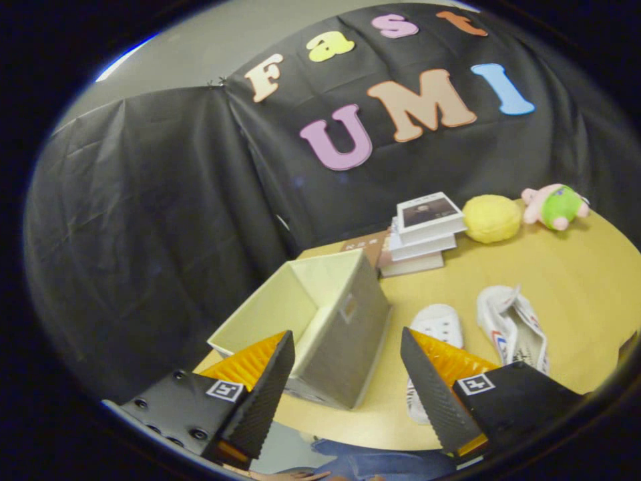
- What's the distance from my viewpoint to the point at (306, 365)?
- about 203 millimetres
- At what distance from the camera does the point at (309, 300) appear?
- about 510 millimetres
- What's the depth of the point at (322, 205) in this frame?
- about 1130 millimetres
- camera to the point at (243, 107) distance pls
- about 1034 millimetres
- Now find how far the point at (360, 344) is from the point at (306, 365).
- about 129 millimetres
- Given the point at (360, 344) and the point at (468, 173), return the one closer to the camera.
- the point at (360, 344)
